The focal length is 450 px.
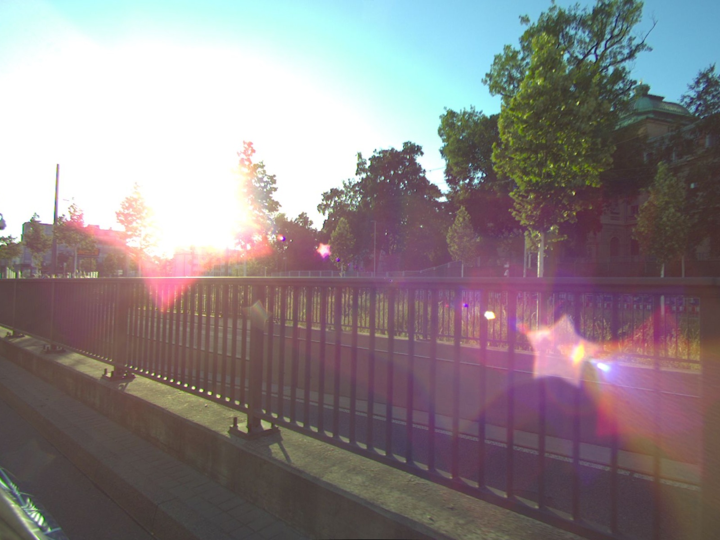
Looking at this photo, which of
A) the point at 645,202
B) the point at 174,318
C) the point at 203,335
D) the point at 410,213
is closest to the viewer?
the point at 203,335

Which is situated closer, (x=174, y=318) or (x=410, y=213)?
(x=174, y=318)

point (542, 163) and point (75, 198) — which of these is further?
point (75, 198)

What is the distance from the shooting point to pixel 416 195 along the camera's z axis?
64191 mm

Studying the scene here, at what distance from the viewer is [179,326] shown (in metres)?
14.9

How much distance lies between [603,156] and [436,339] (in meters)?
4.61

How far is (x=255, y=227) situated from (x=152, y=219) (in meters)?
8.94

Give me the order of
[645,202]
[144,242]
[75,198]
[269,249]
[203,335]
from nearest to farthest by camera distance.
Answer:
1. [203,335]
2. [645,202]
3. [144,242]
4. [75,198]
5. [269,249]

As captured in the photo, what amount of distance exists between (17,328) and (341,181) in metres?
67.9

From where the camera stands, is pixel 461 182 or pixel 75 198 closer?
pixel 75 198

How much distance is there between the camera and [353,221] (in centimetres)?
6031

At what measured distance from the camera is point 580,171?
829 centimetres

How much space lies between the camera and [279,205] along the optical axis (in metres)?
16.3

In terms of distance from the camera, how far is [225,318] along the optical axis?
1286 centimetres

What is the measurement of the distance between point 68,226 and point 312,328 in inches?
1001

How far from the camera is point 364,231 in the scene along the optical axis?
192 ft

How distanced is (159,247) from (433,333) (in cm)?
1857

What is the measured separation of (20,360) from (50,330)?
105 centimetres

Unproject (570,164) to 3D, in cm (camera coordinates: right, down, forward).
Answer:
(447, -216, 940)

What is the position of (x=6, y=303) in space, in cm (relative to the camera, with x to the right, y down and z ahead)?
(-651, 61, 847)

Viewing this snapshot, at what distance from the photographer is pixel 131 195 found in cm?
2251

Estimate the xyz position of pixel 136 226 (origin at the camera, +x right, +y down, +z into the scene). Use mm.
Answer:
(-10758, -2047, 21933)

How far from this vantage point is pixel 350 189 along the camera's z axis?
74.4 metres
